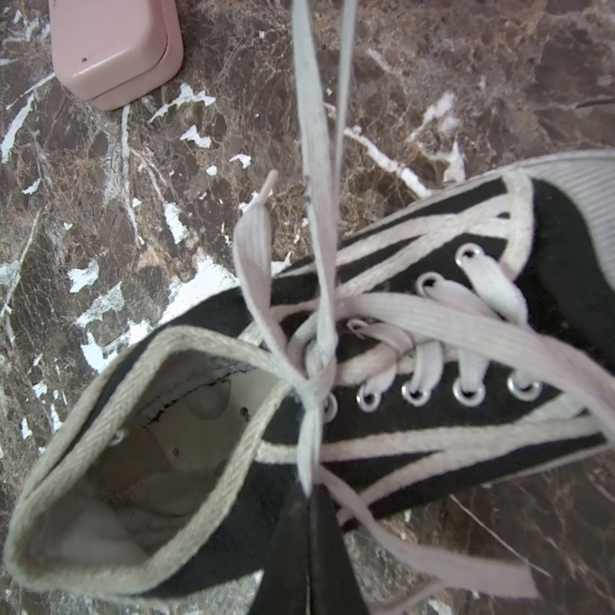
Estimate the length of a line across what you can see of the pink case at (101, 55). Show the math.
Physical size ≈ 7.2 cm
Edge pixels: (52, 55), (182, 55)
Size in pixels = 182 − 52 = 130 px
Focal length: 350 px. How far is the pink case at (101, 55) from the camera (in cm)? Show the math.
Distance from the camera = focal length × physical size ÷ size in pixels = 350 × 7.2 ÷ 130 = 19.4 cm
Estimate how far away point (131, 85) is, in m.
0.203
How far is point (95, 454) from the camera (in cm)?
9.9
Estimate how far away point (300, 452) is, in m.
0.090
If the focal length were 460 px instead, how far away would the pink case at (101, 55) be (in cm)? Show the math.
Distance from the camera = focal length × physical size ÷ size in pixels = 460 × 7.2 ÷ 130 = 25.5 cm
